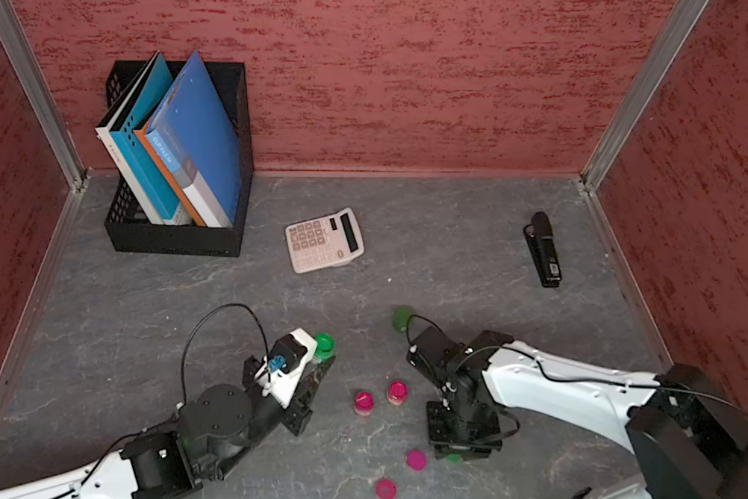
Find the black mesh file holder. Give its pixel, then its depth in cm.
(128, 219), 113.7 cm
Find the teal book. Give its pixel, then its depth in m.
(155, 81), 0.964 m
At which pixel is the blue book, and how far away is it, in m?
(196, 137), 1.063 m
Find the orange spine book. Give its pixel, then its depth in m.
(142, 134), 0.878 m
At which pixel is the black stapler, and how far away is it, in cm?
(537, 234), 109.7 cm
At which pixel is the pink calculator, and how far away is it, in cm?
(334, 239), 108.7 cm
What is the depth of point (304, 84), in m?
1.083
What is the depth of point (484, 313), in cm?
101.0
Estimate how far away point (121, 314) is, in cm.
100.5
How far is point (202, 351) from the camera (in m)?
0.960
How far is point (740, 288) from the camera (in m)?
0.847
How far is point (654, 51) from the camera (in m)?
1.003
